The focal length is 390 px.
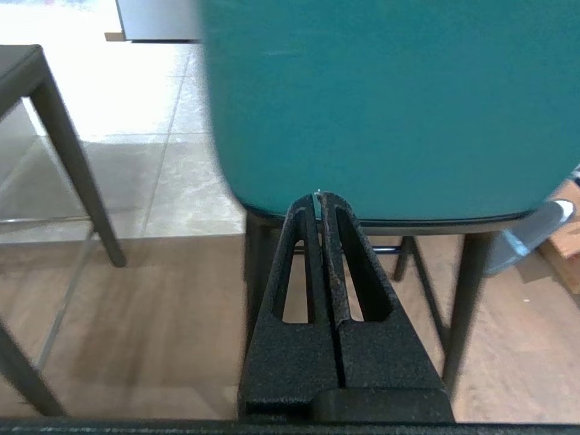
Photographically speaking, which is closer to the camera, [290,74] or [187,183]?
[290,74]

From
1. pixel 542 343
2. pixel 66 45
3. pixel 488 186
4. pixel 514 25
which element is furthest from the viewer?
pixel 66 45

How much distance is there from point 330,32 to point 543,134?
0.195 meters

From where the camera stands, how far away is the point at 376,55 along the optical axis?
0.249 m

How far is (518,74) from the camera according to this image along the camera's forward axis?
0.262 m

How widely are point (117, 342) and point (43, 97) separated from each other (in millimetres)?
539

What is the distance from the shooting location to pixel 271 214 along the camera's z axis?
389 mm

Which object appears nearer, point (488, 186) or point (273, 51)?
point (273, 51)

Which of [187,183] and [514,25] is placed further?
[187,183]

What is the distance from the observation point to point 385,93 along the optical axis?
27.0 cm

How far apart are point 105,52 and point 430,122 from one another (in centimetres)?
243.6

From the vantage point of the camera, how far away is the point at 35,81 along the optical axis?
0.639m

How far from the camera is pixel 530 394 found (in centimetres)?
81.8

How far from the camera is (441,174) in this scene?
0.333 meters

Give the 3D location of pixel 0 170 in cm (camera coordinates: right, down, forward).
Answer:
(-96.2, -15.8, 128.8)

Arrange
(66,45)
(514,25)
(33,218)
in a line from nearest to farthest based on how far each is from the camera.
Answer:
(514,25)
(33,218)
(66,45)

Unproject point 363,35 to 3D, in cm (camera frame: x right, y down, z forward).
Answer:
(4.5, -11.2, 24.0)

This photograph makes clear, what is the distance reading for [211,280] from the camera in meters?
1.024

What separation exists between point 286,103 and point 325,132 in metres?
0.038

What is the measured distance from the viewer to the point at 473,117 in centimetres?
28.8

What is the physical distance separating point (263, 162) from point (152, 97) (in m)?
1.685

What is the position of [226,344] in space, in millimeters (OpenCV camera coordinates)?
(-144, 291, 891)

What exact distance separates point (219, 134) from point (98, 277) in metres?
0.845
